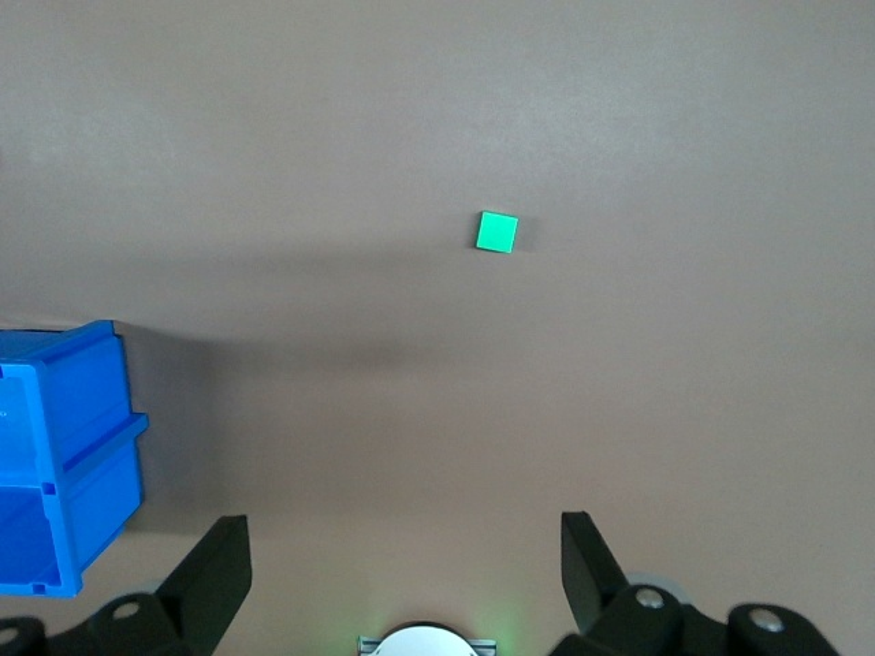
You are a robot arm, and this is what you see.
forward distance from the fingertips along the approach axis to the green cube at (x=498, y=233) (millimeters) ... 373
